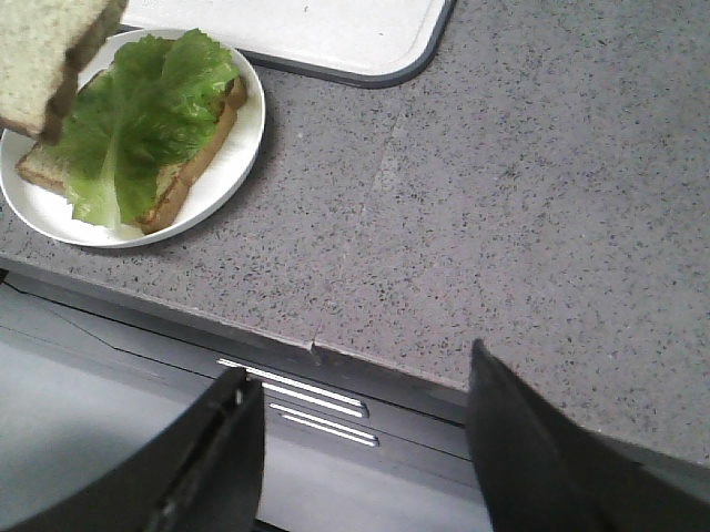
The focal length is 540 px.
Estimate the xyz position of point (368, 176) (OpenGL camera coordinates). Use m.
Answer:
(0.011, 0.051, -0.362)

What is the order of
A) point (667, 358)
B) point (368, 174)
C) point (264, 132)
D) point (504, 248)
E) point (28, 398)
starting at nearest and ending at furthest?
point (667, 358) < point (504, 248) < point (368, 174) < point (264, 132) < point (28, 398)

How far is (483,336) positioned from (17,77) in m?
0.270

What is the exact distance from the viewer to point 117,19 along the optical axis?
29.2 centimetres

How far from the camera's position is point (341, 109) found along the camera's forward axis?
1.278ft

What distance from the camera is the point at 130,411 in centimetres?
108.5

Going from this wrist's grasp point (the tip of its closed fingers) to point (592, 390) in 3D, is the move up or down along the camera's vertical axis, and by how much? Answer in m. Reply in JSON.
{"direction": "down", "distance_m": 0.040}

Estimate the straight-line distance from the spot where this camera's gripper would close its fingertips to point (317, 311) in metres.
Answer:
0.207

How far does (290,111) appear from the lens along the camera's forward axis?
39.3 centimetres

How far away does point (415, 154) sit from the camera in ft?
1.201

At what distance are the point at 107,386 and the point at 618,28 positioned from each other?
3.532ft

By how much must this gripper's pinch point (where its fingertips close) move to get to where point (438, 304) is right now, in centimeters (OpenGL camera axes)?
(4.8, 0.2, -20.1)

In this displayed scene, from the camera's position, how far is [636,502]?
0.210ft

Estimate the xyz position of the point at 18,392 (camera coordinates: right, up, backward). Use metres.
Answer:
(-0.678, -0.285, -1.122)

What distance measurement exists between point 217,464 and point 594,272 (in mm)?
283

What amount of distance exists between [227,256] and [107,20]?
0.473 feet

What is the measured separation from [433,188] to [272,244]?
0.109 metres

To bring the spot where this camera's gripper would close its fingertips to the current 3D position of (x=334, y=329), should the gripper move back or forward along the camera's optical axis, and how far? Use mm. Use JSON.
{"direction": "forward", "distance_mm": 200}

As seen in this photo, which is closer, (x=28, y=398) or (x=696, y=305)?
(x=696, y=305)

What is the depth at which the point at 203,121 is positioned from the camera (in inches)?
13.95

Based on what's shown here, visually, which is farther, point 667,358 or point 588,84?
point 588,84

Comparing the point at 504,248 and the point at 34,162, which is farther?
the point at 34,162

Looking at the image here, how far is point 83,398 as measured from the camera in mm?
1104

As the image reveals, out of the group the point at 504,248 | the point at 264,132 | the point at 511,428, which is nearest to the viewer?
the point at 511,428

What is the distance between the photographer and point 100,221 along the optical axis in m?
0.327

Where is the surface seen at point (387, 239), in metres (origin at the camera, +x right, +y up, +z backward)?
(0.023, 0.008, -0.340)

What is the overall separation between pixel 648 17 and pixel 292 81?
265 millimetres
